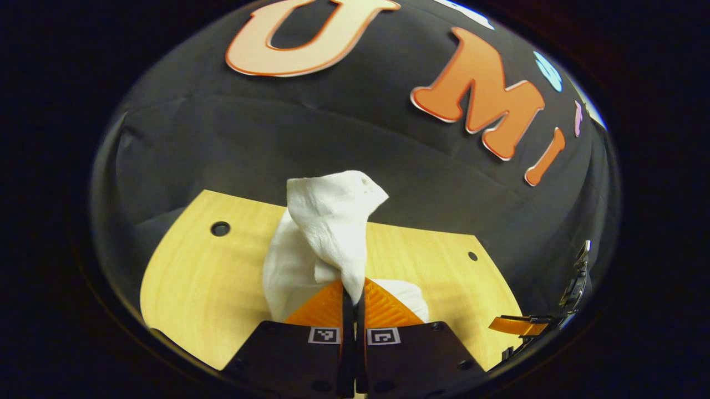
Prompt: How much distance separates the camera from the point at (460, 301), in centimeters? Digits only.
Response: 29.4

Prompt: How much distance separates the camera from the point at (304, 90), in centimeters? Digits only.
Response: 20.7

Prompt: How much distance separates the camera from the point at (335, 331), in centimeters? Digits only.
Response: 6.3

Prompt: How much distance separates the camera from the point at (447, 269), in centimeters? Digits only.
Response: 37.4

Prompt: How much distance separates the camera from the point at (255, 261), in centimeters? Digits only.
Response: 25.4

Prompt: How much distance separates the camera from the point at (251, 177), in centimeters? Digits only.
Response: 31.4

